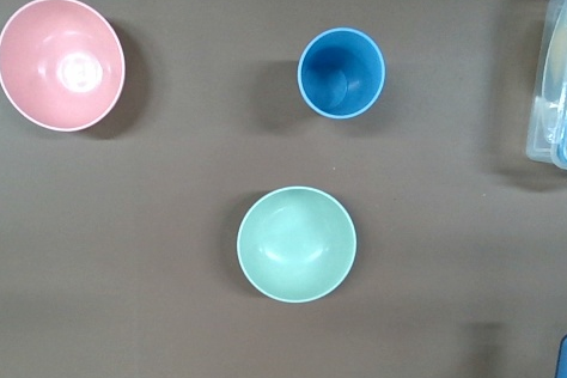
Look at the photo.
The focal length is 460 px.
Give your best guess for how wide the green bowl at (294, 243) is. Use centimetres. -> 13.8
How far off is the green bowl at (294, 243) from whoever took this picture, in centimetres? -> 57.3
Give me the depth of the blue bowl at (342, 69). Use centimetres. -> 52.0
